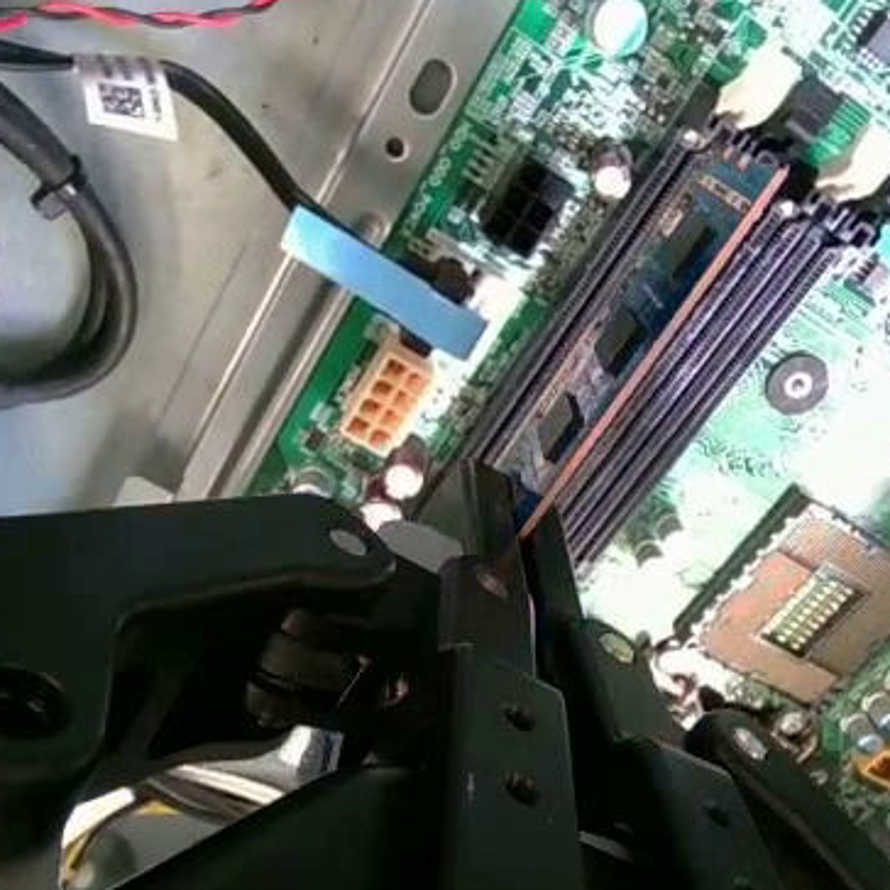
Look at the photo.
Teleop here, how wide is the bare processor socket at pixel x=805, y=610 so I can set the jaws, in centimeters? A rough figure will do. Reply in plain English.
The bare processor socket at pixel x=805, y=610 is roughly 4 cm across.

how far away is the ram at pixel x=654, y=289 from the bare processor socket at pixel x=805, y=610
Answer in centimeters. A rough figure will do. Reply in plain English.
The distance of the bare processor socket at pixel x=805, y=610 from the ram at pixel x=654, y=289 is about 8 cm.

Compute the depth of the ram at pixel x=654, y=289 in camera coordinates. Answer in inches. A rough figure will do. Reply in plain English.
The distance between the lens and the ram at pixel x=654, y=289 is 7 in.

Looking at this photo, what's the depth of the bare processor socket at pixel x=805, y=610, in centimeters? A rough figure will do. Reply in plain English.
Measured from the camera, the bare processor socket at pixel x=805, y=610 is 21 cm away.

